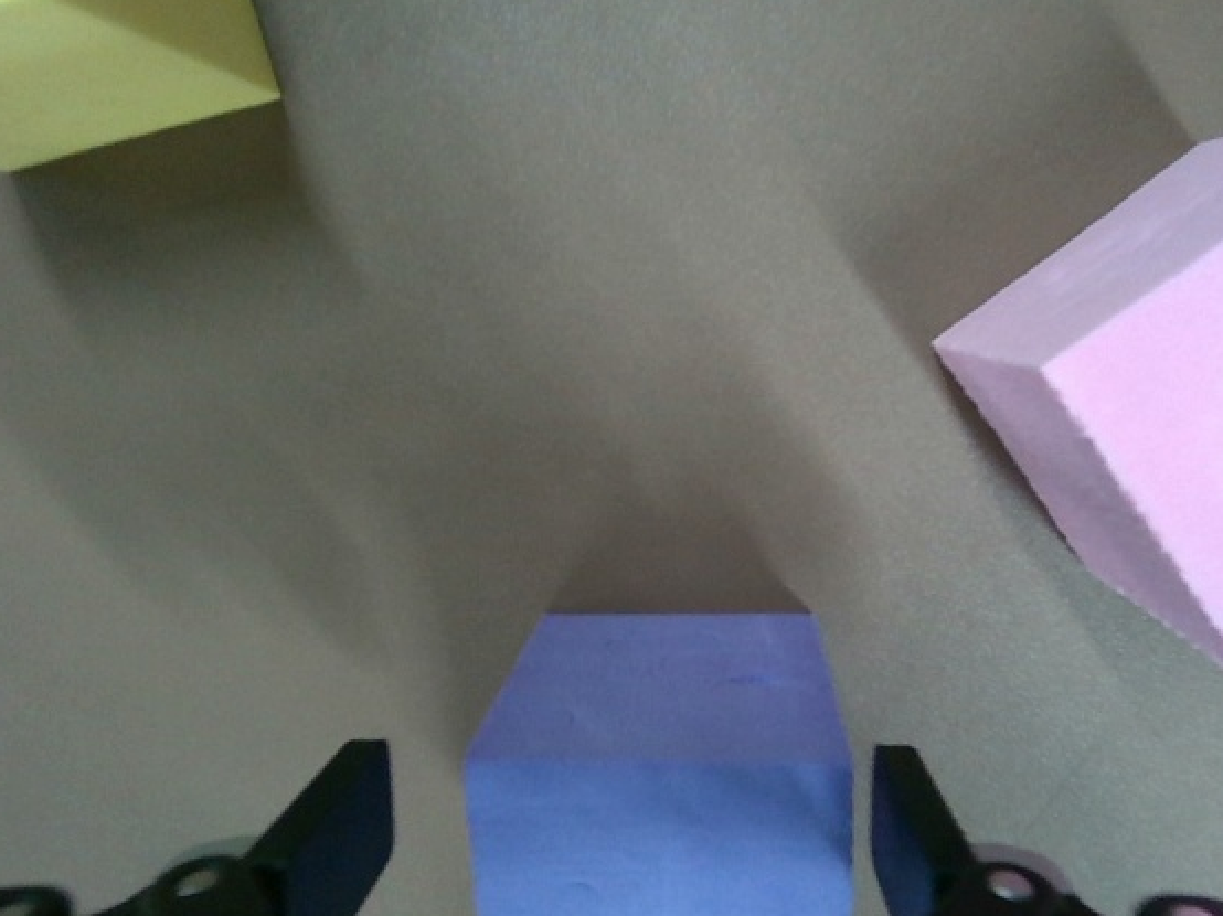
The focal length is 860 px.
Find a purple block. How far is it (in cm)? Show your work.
Pixel: (656, 707)
Edges: (467, 805), (851, 801)
Span in pixels = sqrt((851 - 467)^2 + (805 - 801)^2) = 384 px
Real span: about 5.8 cm
Distance = focal length * real span / span in pixels = 860 * 5.8 / 384 = 13.0 cm
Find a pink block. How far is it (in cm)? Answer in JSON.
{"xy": [1208, 442], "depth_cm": 11.5}
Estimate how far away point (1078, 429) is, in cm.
11.6
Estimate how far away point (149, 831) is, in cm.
20.1
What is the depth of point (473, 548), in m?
0.184
